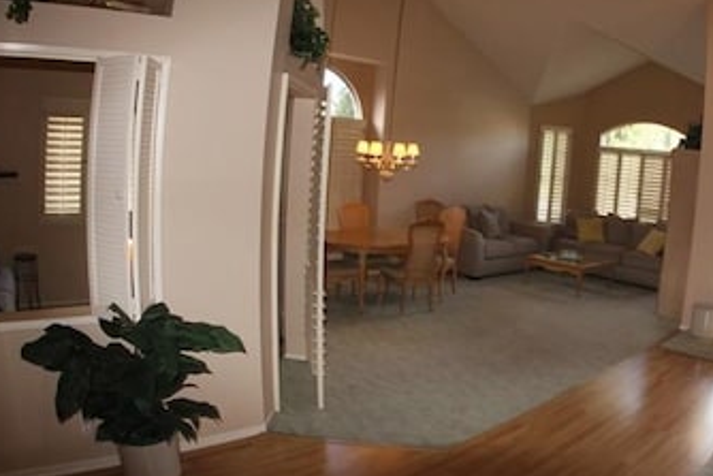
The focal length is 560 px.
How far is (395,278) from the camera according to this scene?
5.95 metres

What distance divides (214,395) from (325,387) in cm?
96

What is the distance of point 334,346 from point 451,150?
4.19m

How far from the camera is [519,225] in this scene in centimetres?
820

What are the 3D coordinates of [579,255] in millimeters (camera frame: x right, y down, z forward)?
(3053, 238, 7155)

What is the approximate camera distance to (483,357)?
15.0 feet

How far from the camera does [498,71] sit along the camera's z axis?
8.28m

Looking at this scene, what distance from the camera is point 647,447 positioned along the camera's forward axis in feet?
10.1

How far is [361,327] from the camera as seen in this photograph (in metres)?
5.39

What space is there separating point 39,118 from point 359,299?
303cm

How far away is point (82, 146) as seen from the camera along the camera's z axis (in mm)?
3482

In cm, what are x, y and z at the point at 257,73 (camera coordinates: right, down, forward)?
(-47, -86, 303)

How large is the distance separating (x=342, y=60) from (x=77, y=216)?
418cm

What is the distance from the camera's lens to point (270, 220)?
3350 mm

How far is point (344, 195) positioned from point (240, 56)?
14.9ft

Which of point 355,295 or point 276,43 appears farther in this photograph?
point 355,295

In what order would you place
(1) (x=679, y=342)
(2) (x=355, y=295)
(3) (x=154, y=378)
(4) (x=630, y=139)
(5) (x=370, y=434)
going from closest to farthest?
(3) (x=154, y=378) → (5) (x=370, y=434) → (1) (x=679, y=342) → (2) (x=355, y=295) → (4) (x=630, y=139)

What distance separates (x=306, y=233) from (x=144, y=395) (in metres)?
1.45

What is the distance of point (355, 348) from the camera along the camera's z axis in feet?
15.8

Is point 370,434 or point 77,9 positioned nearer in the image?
point 77,9

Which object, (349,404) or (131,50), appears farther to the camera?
(349,404)

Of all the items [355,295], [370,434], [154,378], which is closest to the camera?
[154,378]

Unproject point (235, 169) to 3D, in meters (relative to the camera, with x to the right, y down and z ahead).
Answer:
(-0.58, -0.37, 3.10)
